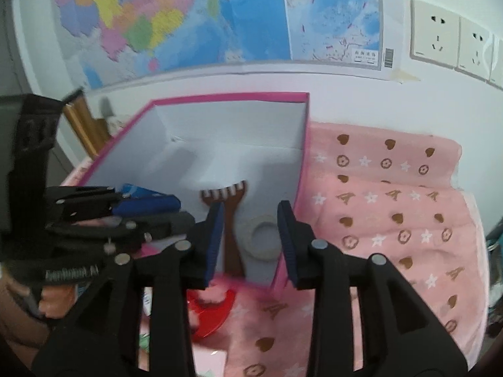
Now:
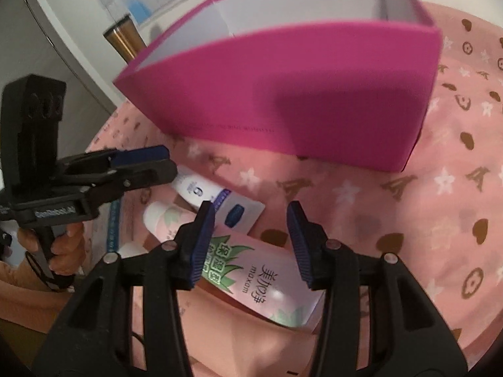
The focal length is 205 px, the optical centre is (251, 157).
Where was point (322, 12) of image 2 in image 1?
[250, 132]
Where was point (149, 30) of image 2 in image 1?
[99, 100]
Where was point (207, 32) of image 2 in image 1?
[148, 138]
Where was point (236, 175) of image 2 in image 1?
hidden
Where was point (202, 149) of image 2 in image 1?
hidden
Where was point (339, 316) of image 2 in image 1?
on the gripper
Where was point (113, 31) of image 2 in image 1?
[67, 105]
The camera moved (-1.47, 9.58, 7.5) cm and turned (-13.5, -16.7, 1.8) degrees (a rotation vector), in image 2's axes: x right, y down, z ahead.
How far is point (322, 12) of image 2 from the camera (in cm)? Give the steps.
In image 1: (250, 132)
Lens distortion: too large to triangulate
Depth by eye ≈ 23.3 cm
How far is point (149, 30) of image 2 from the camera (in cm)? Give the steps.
In image 1: (99, 100)
Lens distortion: too large to triangulate
Depth by eye ≈ 47.7 cm
